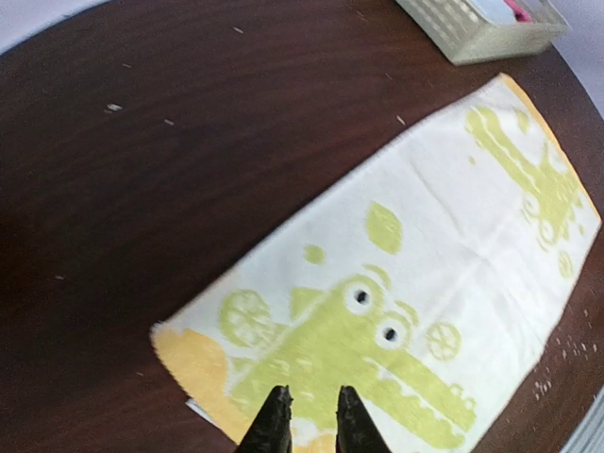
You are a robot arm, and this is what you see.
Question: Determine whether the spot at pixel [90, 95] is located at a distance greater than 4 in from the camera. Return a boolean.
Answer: true

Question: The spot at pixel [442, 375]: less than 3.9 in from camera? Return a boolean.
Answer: false

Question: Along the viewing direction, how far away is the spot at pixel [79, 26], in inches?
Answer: 8.9 in

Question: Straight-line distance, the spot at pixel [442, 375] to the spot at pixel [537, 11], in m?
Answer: 0.574 m

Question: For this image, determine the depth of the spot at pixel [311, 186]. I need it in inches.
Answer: 9.2 in

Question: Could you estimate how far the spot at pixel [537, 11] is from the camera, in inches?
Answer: 13.6 in

